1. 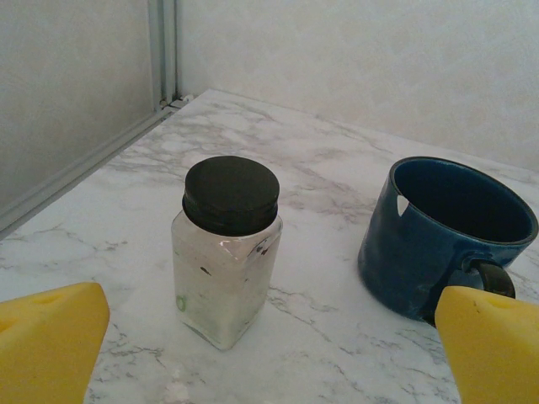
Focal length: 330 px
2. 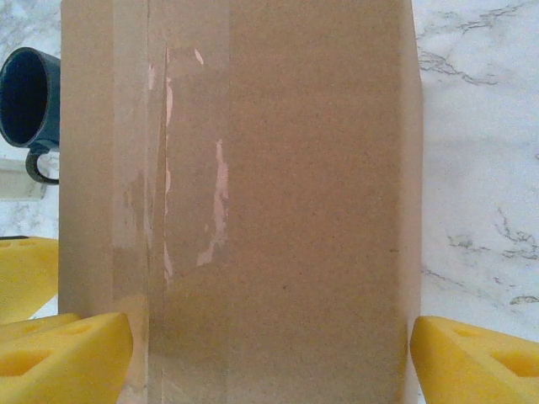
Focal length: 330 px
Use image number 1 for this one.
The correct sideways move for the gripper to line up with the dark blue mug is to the right.
